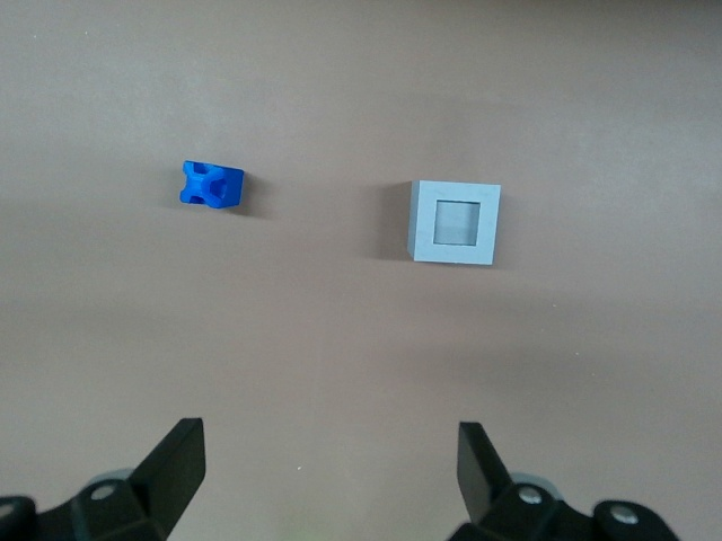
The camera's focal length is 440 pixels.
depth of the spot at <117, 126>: 533 mm
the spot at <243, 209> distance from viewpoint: 557 mm
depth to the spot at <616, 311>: 596 mm
